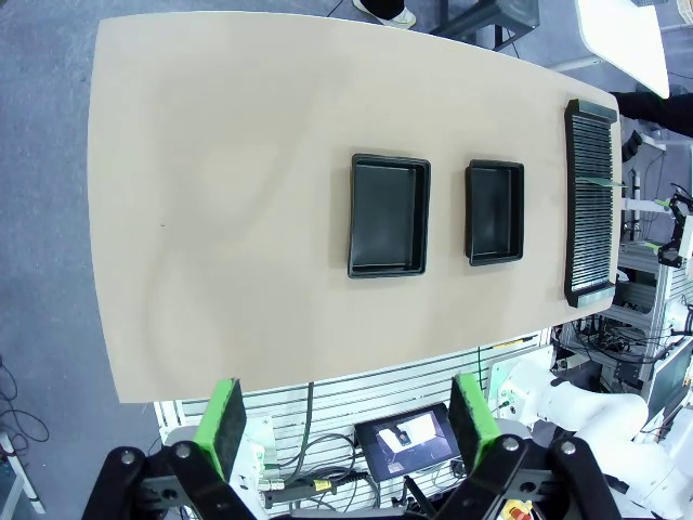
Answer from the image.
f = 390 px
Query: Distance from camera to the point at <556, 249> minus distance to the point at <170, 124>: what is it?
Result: 31.4 cm.
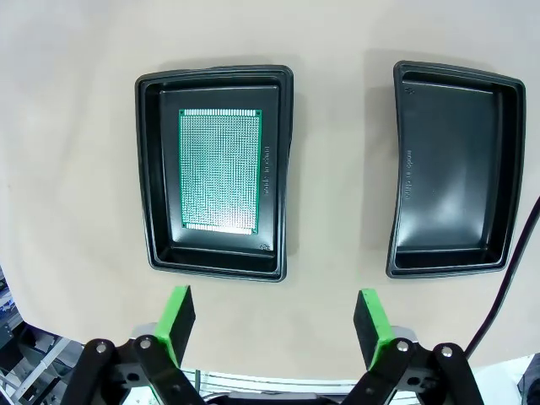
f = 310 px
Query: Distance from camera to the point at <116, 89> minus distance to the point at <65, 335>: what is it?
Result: -13.7 cm.
